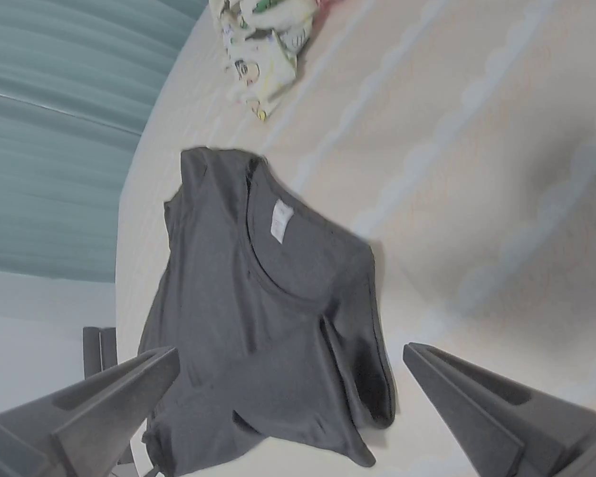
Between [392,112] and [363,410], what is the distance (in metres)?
0.191

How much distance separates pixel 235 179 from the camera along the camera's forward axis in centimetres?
28.6

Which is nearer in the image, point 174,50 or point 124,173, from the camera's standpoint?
point 174,50

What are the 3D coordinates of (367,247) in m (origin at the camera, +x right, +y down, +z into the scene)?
(0.046, 0.006, 0.160)

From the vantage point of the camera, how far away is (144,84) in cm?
115.3

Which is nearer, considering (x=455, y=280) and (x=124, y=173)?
(x=455, y=280)

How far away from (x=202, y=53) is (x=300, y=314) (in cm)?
73.1

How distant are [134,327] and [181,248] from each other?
42.4 centimetres

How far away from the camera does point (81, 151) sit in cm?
124.2

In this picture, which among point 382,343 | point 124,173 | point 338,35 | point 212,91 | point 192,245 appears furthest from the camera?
point 124,173

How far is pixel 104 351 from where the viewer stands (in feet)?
5.657

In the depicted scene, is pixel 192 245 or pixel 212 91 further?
pixel 212 91

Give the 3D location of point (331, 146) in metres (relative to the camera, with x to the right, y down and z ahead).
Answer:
(0.028, -0.075, 0.196)

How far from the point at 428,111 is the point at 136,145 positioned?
1.827 m

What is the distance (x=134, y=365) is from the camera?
0.219 ft

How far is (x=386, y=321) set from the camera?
146 millimetres

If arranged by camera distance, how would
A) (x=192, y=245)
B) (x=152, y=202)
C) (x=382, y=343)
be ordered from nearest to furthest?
(x=382, y=343), (x=192, y=245), (x=152, y=202)

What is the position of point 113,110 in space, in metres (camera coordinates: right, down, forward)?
(-1.127, -0.778, 1.162)

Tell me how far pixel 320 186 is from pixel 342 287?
0.274 feet

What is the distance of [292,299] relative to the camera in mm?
199

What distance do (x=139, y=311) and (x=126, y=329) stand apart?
0.671 ft

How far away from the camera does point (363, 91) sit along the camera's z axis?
0.178m

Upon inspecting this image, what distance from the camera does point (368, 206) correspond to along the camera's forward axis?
16.7cm
